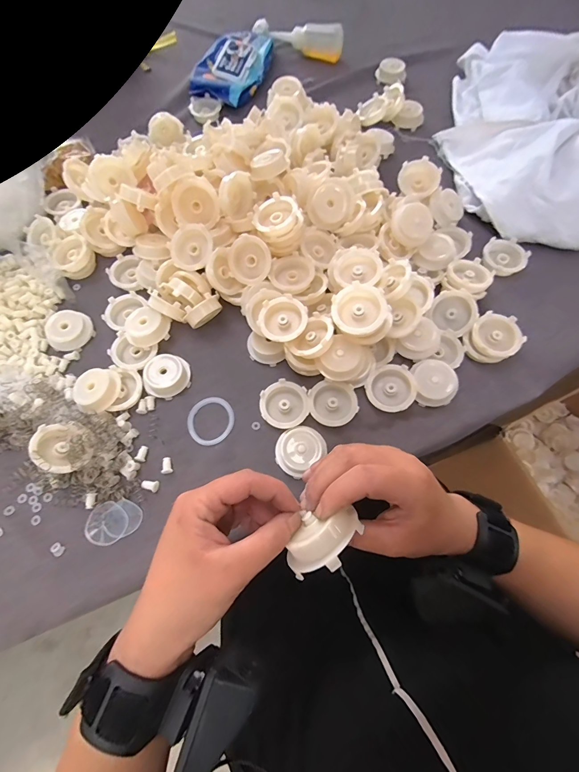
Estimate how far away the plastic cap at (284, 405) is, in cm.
37.7
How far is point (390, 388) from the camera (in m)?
0.372
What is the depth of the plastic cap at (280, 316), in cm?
37.6
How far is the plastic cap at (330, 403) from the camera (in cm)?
37.5
